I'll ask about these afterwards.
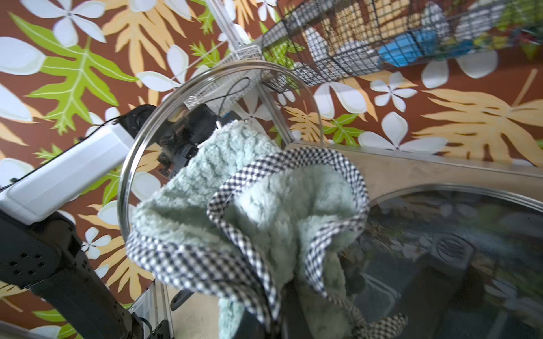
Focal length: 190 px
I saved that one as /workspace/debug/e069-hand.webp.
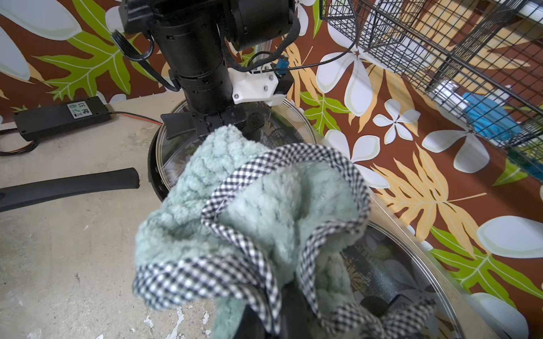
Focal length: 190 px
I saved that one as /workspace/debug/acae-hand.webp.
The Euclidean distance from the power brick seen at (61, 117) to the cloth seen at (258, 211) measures 54.2 cm.
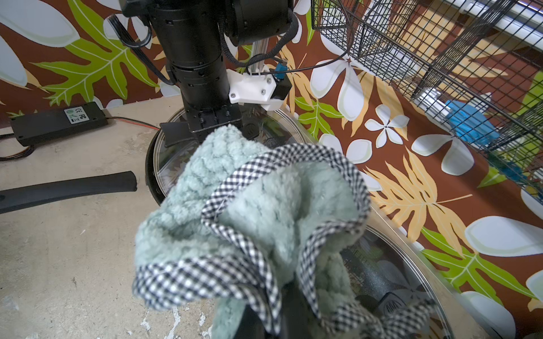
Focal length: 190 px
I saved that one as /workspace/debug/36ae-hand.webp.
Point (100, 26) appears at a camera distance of 40.7 cm.
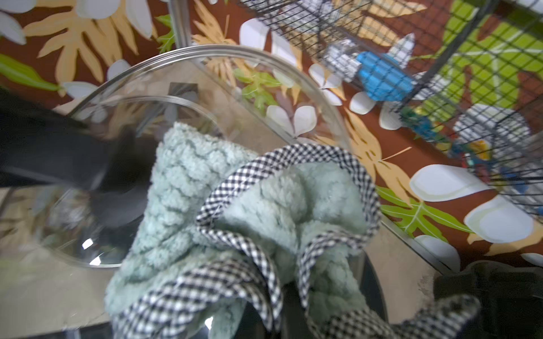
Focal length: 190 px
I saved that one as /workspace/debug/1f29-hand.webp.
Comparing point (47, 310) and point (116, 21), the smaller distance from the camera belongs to point (47, 310).
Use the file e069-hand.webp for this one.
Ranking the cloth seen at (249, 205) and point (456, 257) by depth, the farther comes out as point (456, 257).
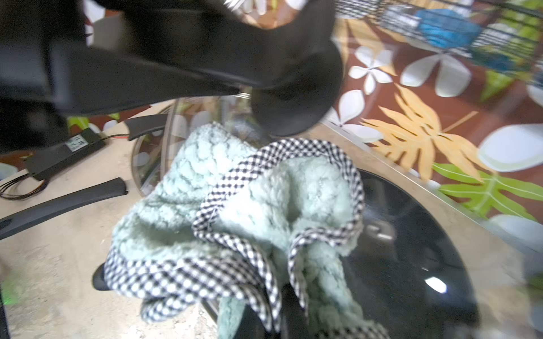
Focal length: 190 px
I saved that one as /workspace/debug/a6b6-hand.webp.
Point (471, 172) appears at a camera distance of 40.3 cm.
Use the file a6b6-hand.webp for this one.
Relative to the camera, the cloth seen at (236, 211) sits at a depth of 7.7 cm.
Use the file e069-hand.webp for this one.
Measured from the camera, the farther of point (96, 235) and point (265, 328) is point (96, 235).
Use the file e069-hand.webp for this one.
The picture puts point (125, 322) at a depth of 40.2 cm.
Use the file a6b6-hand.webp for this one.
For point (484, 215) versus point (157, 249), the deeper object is point (484, 215).
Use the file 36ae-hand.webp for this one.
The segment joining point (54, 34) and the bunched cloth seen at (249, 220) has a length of 58.1 cm.
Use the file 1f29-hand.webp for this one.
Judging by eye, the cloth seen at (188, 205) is 8.3 cm from the camera.
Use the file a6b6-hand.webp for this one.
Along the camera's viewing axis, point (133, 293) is 6.6 cm out.
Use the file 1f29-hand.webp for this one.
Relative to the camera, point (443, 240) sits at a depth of 42.8 cm.
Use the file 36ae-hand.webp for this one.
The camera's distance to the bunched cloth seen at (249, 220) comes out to 7.7 cm.
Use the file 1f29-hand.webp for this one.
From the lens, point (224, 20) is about 49.0 cm away.
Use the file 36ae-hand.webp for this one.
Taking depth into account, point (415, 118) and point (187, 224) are 49.2 cm apart.
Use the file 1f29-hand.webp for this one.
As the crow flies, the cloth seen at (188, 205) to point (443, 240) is 56.5 cm.
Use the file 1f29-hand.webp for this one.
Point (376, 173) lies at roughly 44.9 cm from the camera.
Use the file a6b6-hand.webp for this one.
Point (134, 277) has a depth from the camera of 6.8 cm.
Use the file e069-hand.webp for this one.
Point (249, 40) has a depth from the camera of 67.5 cm.
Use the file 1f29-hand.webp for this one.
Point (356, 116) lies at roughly 40.5 cm from the camera.
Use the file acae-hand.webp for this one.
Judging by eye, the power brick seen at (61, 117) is 39.2 cm from the camera.
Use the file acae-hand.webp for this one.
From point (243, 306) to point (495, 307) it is 64.9 cm.
